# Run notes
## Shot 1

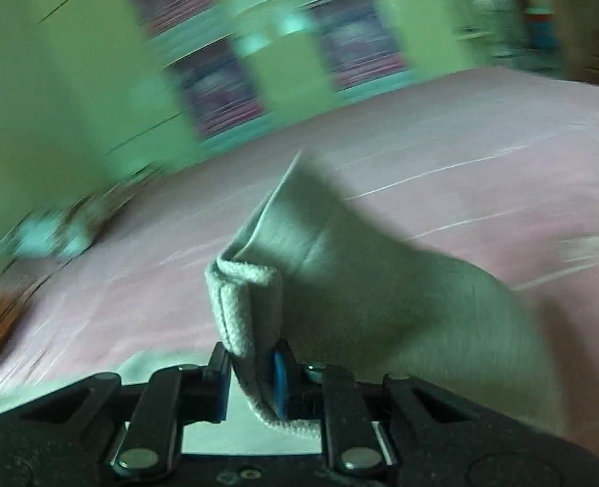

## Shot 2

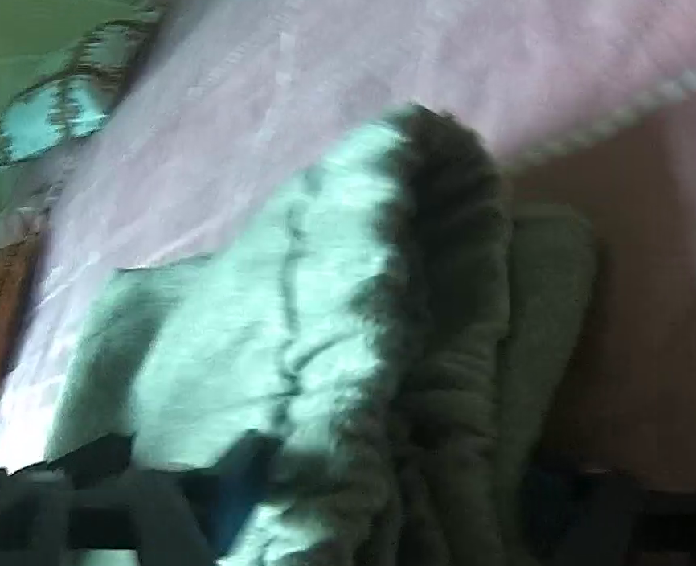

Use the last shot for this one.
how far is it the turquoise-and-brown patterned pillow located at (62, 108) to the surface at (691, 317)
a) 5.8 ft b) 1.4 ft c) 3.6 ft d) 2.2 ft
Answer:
c)
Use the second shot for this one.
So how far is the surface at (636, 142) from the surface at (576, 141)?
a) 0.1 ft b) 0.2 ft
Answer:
a)
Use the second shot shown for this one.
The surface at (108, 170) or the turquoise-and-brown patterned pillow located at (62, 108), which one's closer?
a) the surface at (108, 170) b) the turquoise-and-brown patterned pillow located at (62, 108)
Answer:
a)
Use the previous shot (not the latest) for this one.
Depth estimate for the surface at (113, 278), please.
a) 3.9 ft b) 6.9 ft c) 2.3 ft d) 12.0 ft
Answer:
c)
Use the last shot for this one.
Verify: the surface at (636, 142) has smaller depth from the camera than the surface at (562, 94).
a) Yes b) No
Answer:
a)
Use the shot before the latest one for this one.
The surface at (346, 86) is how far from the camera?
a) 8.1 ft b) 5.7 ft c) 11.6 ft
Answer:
b)
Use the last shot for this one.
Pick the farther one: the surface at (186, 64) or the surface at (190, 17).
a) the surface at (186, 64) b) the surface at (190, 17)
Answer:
b)
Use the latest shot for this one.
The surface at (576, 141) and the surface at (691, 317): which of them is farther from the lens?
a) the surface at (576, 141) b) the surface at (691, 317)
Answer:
a)
